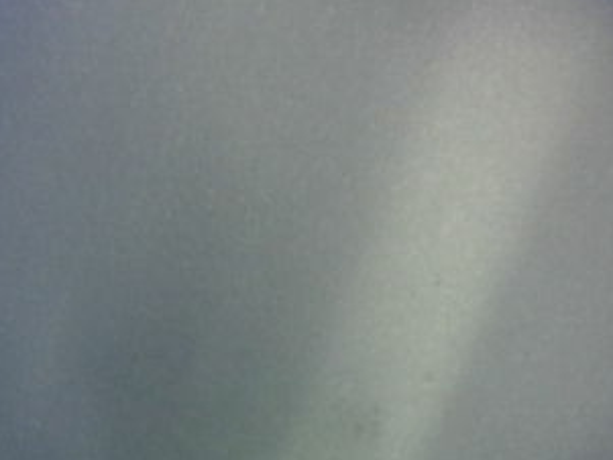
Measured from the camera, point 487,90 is 18.4 centimetres away.
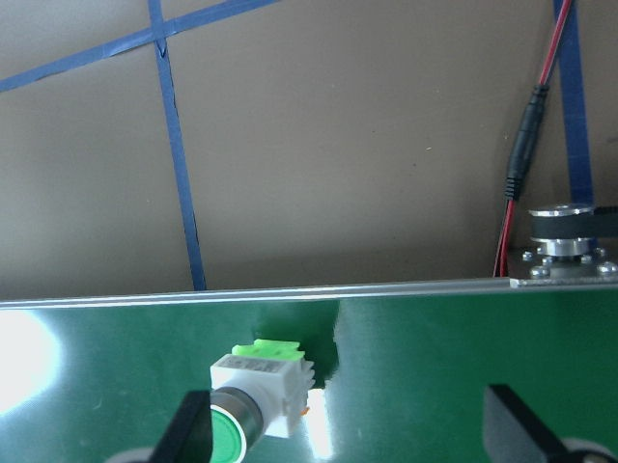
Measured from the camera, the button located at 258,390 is 20.7 centimetres away.
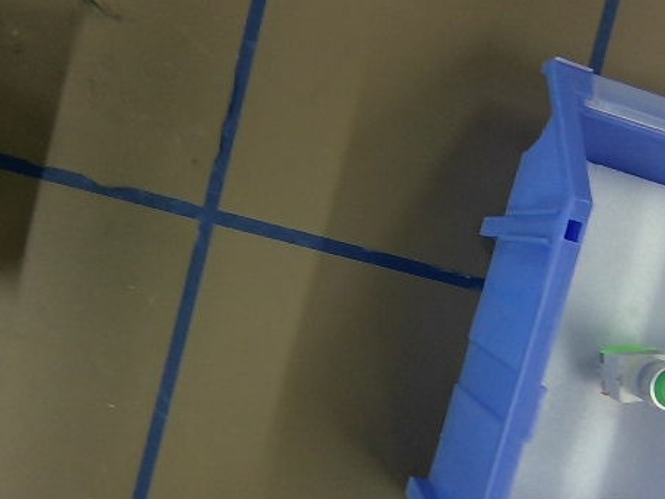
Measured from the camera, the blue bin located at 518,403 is 34.7 centimetres away.
